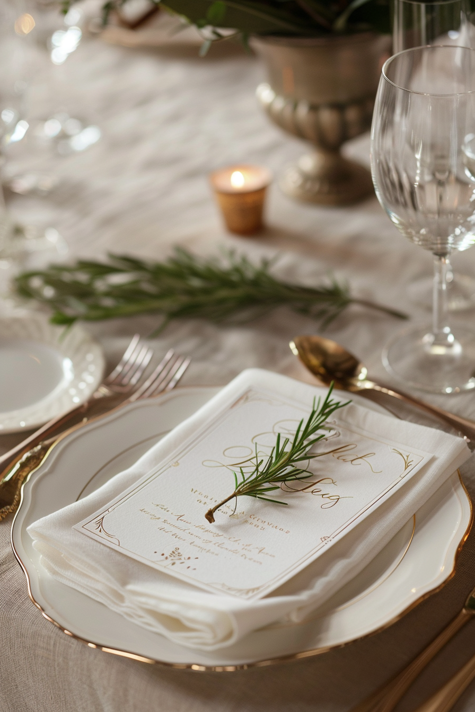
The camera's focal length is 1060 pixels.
From where the picture was taken, the gold candle holder at (242, 196) is about 853 millimeters away.
From where the picture was taken, the spot at pixel (239, 204) is about 857 millimeters away.
From where the picture was taken, the rosemary sprig at (178, 291) is about 782 millimeters away.
From where the picture was taken, the menu card at (248, 519) is about 565 millimeters away.
From where the picture was taken, the folded white napkin at (227, 611) is about 517 millimeters away.
From where the picture was taken, the metal urn vase at (323, 107) is about 848 millimeters away.
Straight-line distance, the rosemary sprig at (178, 291) to the metal urn vase at (323, 107): 199 millimeters.
When the spot at pixel (188, 590) and the spot at pixel (425, 15) are compared by distance to the camera, the closer is the spot at pixel (188, 590).
